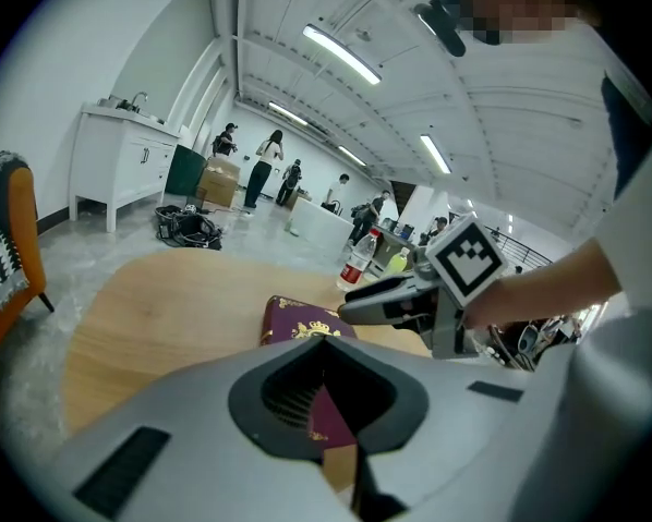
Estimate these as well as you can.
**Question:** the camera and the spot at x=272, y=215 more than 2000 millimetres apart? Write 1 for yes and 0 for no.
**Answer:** 1

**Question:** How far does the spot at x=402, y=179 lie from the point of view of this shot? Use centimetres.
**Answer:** Its depth is about 489.9 centimetres.

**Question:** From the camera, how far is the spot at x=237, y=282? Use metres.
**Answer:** Roughly 0.332 metres from the viewpoint.

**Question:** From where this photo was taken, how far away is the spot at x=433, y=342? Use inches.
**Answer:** Maybe 6.3 inches.

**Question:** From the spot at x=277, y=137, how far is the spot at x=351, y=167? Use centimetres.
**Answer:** Looks like 350.8 centimetres.

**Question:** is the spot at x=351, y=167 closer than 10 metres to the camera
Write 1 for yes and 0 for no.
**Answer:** 1

